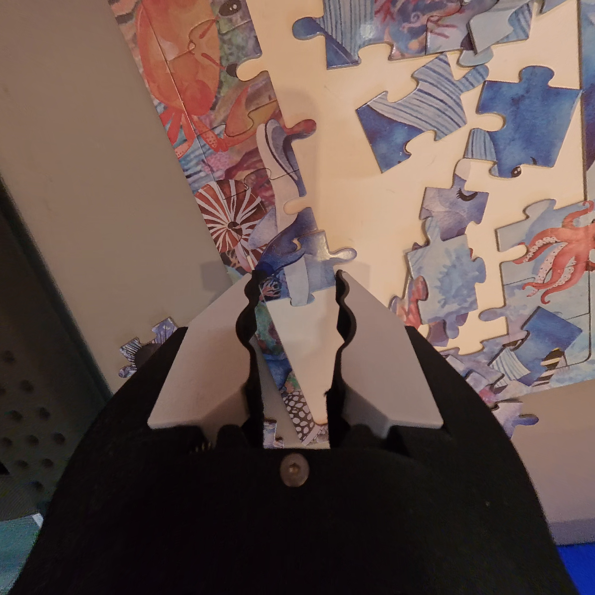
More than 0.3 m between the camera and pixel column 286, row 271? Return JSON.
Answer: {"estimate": false}
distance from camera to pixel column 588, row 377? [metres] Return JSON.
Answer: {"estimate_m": 0.167}
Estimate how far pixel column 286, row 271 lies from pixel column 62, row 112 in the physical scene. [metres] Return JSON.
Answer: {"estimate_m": 0.148}
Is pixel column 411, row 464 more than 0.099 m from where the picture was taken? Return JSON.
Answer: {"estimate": false}
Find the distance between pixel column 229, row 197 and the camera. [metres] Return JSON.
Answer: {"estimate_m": 0.145}
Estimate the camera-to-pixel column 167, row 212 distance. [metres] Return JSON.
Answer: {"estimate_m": 0.148}
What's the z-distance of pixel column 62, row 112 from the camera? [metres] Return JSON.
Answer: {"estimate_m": 0.135}
